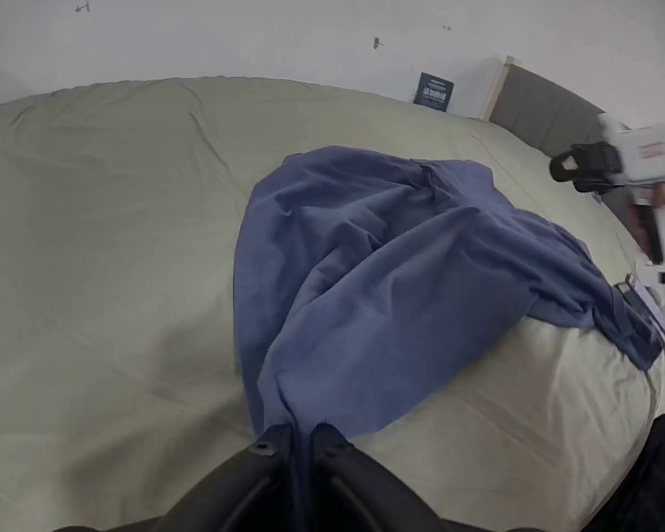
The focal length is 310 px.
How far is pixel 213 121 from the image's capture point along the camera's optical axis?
1.509 ft

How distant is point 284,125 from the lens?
0.501 metres

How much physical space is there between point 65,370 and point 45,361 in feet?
0.063

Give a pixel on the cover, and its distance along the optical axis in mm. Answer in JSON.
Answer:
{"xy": [33, 269], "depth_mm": 181}

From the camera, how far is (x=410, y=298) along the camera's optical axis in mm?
215

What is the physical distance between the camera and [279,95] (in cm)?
67.1

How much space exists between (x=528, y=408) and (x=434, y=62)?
1277 mm

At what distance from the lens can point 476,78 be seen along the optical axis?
1.130 meters

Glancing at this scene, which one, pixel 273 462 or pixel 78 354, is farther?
pixel 78 354

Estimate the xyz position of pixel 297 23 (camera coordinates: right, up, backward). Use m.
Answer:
(-0.094, 0.799, -0.822)

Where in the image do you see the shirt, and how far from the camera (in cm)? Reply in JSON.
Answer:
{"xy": [373, 279], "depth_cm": 21.0}

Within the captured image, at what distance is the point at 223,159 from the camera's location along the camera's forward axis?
36.4 cm

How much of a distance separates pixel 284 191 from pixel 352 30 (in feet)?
3.211

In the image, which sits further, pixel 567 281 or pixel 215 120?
pixel 215 120

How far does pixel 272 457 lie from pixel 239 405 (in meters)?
0.099

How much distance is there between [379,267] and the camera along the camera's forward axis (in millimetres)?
216

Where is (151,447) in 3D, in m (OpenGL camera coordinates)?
(-0.097, -0.098, -0.130)

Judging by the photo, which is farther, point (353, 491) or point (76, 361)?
point (76, 361)

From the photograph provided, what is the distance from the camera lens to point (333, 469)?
70 mm
